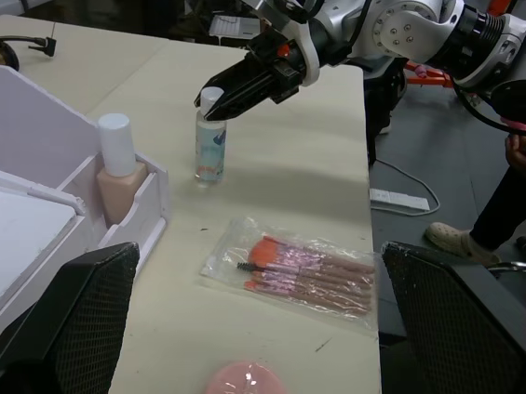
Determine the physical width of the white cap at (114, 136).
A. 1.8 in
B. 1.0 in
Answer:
B.
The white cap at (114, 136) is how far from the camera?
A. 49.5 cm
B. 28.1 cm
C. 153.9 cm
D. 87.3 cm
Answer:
B.
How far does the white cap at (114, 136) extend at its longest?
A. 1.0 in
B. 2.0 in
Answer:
B.
